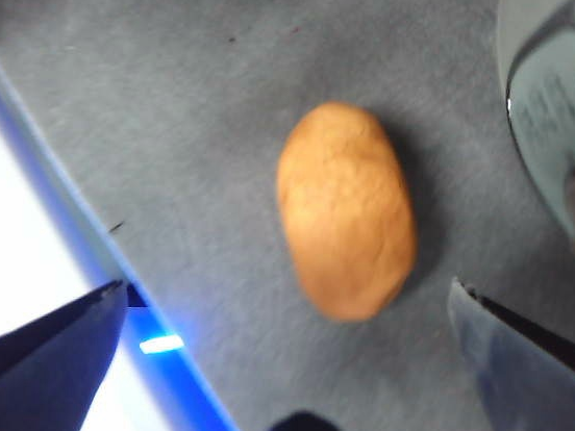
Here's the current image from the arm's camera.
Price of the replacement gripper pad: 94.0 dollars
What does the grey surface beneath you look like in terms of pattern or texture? It is mottled grey with a few small dark specks.
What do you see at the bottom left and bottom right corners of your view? The fingers of my gripper.
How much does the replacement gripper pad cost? 94.0 dollars
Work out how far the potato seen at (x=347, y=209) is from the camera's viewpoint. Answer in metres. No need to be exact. Approx. 0.18 m
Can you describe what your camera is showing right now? An orange-brown, rounded lump like a potato or bread roll sits on a grey surface, with a shiny rounded object at the upper right, a bright white and blue area at the lower left, and dark gripper fingers at the bottom corners.
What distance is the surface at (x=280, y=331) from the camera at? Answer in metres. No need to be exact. Approx. 0.23 m
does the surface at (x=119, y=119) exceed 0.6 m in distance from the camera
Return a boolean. False
